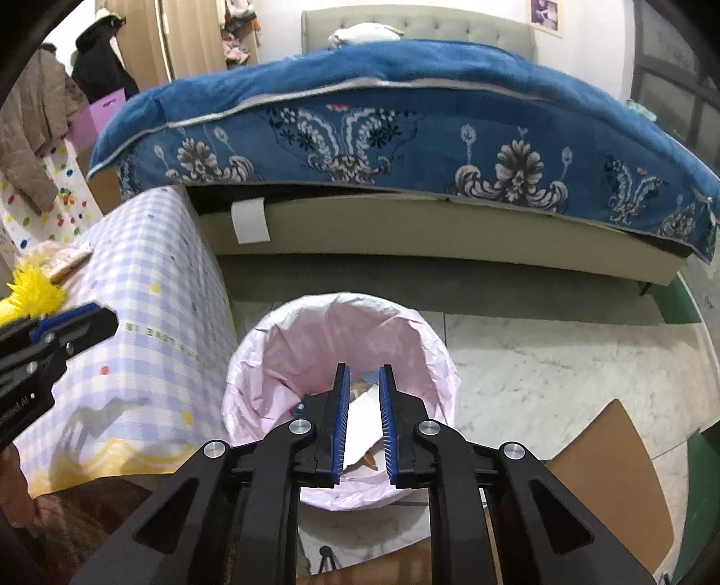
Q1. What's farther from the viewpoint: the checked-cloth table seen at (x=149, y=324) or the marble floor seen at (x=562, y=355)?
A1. The marble floor is the more distant one.

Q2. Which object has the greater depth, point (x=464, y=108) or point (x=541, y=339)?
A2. I think point (x=541, y=339).

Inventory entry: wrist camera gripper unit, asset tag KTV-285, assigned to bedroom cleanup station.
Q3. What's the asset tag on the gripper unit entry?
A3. KTV-285

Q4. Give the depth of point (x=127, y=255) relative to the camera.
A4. Depth: 24.6cm.

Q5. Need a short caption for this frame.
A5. A gripper reaches over a lined trash bin in a bedroom.

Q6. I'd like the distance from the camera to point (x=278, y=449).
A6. It's about 6.5cm away.

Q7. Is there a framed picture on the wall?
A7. Yes, at the upper right.

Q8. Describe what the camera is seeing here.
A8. A black two-jaw gripper is positioned over a round bin with a pale pink liner and some bits of trash inside. A table with a checked cloth is on the left, and a bed with a blue floral cover sits across the back. Clothes hang at the upper left, and the floor is pale and marble-looking.

